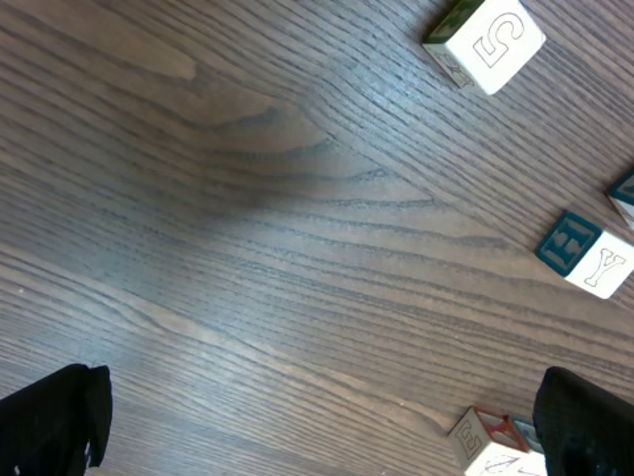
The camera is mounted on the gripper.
The surface at (132, 187) is less than 0.4 m from camera, true?
1) Yes 2) No
Answer: 1) Yes
what's the gap in depth from the surface at (601, 401) to the surface at (122, 44)
1) 0.102 m 2) 0.061 m 3) 0.171 m
Answer: 1) 0.102 m
How far away from the viewer does the surface at (136, 267) sit?
1) 0.219 m 2) 0.124 m
Answer: 1) 0.219 m
So which is further, the surface at (412, 124) or the surface at (624, 446)?
1) the surface at (412, 124) 2) the surface at (624, 446)
Answer: 1) the surface at (412, 124)
What's the camera's distance to the surface at (371, 284)?
1) 1.157 m 2) 2.535 m 3) 0.528 m 4) 0.241 m
Answer: 4) 0.241 m
Give me the direct distance from the surface at (624, 446) to the surface at (122, 44).
1) 0.342 m 2) 0.569 m 3) 0.123 m 4) 0.205 m
Answer: 4) 0.205 m
